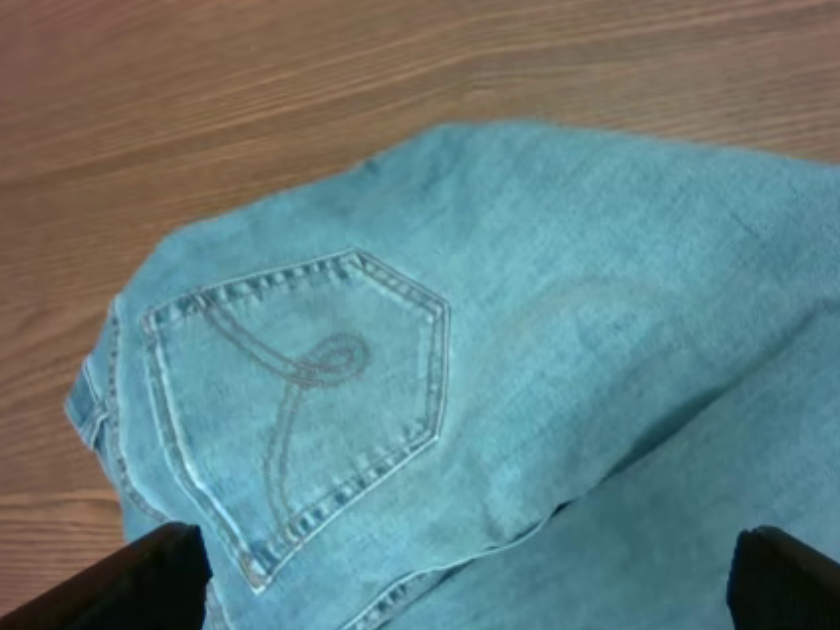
Operator: Sideways distance, fingertips to the blue garment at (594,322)?
Robot: 5.0 cm to the right
Operator: If the gripper moves 30 cm in the direction it points, is it still short of the blue garment, or not?
Robot: No
